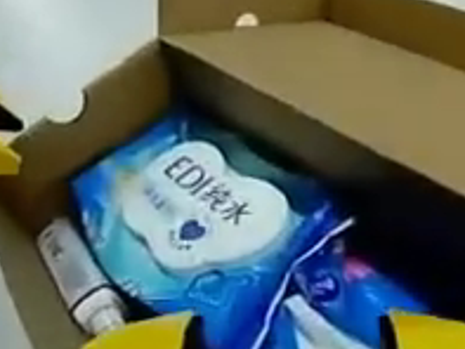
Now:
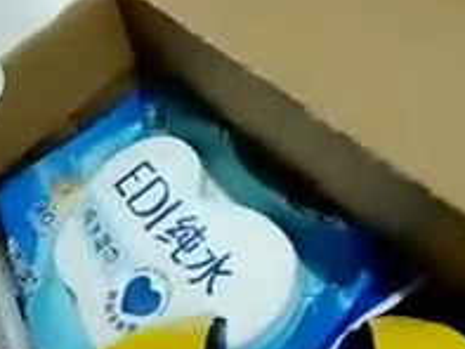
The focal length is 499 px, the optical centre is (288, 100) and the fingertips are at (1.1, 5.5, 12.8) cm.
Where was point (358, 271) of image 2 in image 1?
[323, 204]
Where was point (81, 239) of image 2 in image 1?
[144, 204]
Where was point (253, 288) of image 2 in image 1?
[262, 220]
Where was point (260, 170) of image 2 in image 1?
[264, 156]
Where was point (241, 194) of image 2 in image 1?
[251, 171]
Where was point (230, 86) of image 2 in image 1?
[246, 106]
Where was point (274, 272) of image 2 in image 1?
[275, 211]
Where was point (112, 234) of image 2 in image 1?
[166, 199]
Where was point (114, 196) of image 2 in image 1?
[164, 178]
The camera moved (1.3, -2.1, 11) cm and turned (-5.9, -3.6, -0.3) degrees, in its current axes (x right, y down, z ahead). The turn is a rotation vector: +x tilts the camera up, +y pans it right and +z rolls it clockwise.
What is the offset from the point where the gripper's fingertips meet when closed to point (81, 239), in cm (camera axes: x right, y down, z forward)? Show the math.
In image 1: (144, 204)
Lens distortion: too large to triangulate
Depth ≈ 17.1 cm
Right of the camera ≈ -7.8 cm
Down from the camera ≈ 5.2 cm
From the fingertips = (right, down, depth) - fingertips = (-7.8, 5.2, 17.1) - (1.1, 5.5, 12.8) = (-8.9, -0.3, 4.3) cm
Between the fingers? no
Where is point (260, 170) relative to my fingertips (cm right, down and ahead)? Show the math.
In image 1: (264, 156)
Lens distortion: small
With the camera's turn undone = (264, 156) rotated by (5.9, 3.6, 0.3) degrees = (295, 104)
Disparity in y = 104 - 170 = -66 px
Pixels from centre = 104 - 100 = 4 px
Depth = (focal length · move down - pixels from centre · move ahead) / disparity = (499 · (-2.1) - 4 · 11) / (-66) = (-1047.9 - 44) / (-66) = -1091.9 / (-66) = 16.5 cm
Right of the camera = (x - centre x) · depth / focal length = (260 - 288) · 16.5 / 499 = -0.9 cm
Down from the camera = (y - centre y) · depth / focal length = (170 - 100) · 16.5 / 499 = 2.3 cm
From the fingertips = (right, down, depth) - fingertips = (-0.9, 2.3, 16.5) - (1.1, 5.5, 12.8) = (-2.0, -3.2, 3.7) cm
Between the fingers? no
